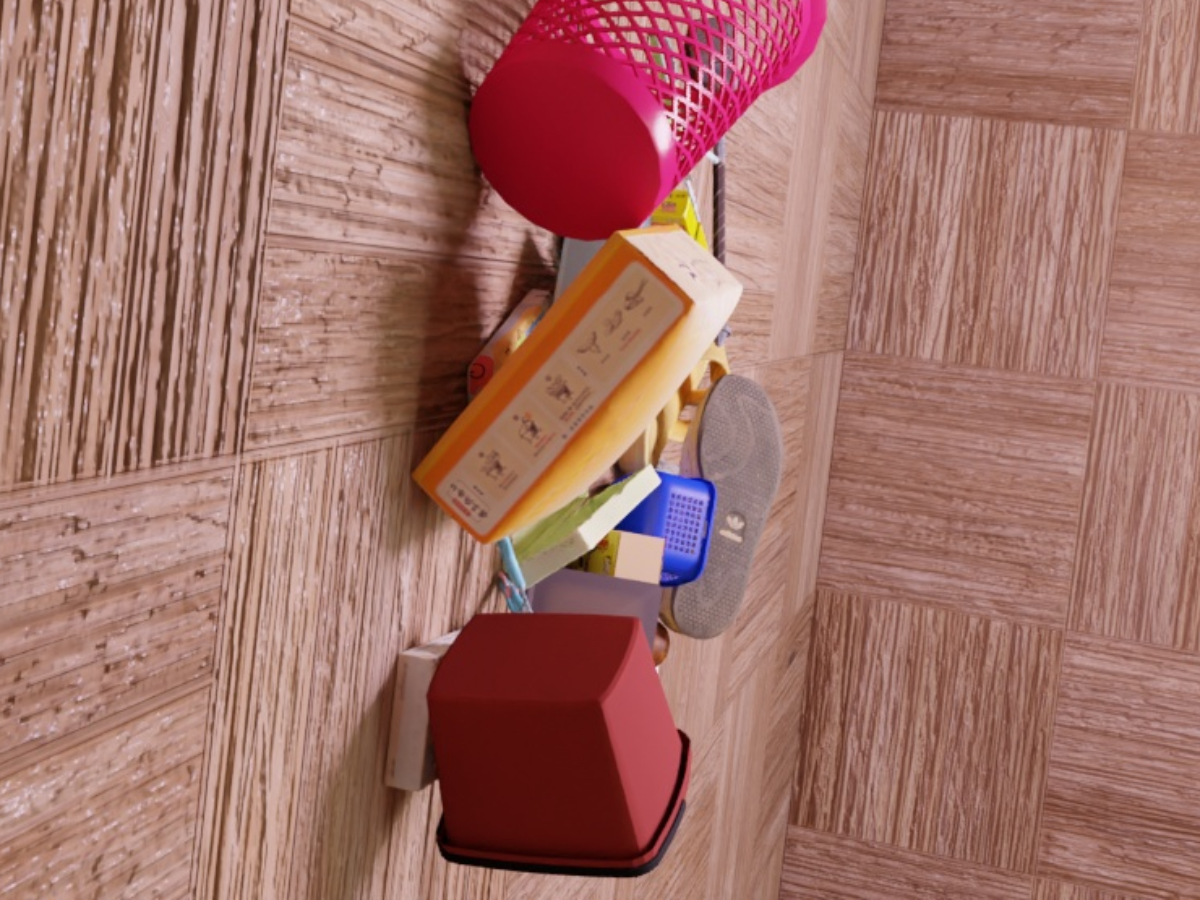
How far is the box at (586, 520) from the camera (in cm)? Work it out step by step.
Opposite edges: (519, 562), (661, 476)
Actual span parallel to the image plane: about 12.6 cm
Apparent span = sqrt((661 - 519)^2 + (562 - 476)^2) = 166 px
Focal length: about 1490 px
Distance = focal length * actual span / apparent span = 1490 * 12.6 / 166 = 113.1 cm
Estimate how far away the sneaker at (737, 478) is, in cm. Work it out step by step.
Opposite edges: (753, 380), (702, 640)
Actual span parallel to the image plane: about 24.2 cm
Apparent span = sqrt((753 - 702)^2 + (640 - 380)^2) = 265 px
Distance = focal length * actual span / apparent span = 1490 * 24.2 / 265 = 136.1 cm
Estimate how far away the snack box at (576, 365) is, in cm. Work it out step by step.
Opposite edges: (703, 246), (466, 531)
Actual span parallel to the image plane: about 22.6 cm
Apparent span = sqrt((703 - 466)^2 + (531 - 246)^2) = 371 px
Distance = focal length * actual span / apparent span = 1490 * 22.6 / 371 = 90.8 cm
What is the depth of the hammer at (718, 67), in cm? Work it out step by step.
Opposite edges: (720, 20), (716, 342)
Actual span parallel to the image plane: about 29.9 cm
Apparent span = sqrt((720 - 716)^2 + (342 - 20)^2) = 322 px
Distance = focal length * actual span / apparent span = 1490 * 29.9 / 322 = 138.4 cm
